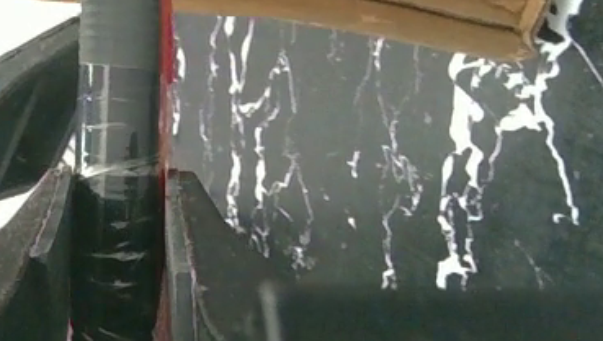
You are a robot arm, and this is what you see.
Is the camera closer to the surface at (157, 97) than to the surface at (383, 271)?
A: Yes B: No
A
hey which is further back, the surface at (432, 199) or the surface at (227, 90)
A: the surface at (227, 90) B: the surface at (432, 199)
A
please estimate depth for the surface at (561, 170)
A: 18.6 centimeters B: 90.0 centimeters C: 53.2 centimeters D: 31.5 centimeters
D
please estimate depth for the surface at (35, 56)
A: 19.0 centimeters B: 34.1 centimeters
A
Give me the depth of the surface at (469, 224).
A: 76.7 centimeters B: 35.8 centimeters C: 16.7 centimeters
B
Distance from the surface at (561, 170) to the surface at (469, 224)?
A: 12.4 centimeters B: 8.4 centimeters C: 5.6 centimeters
C
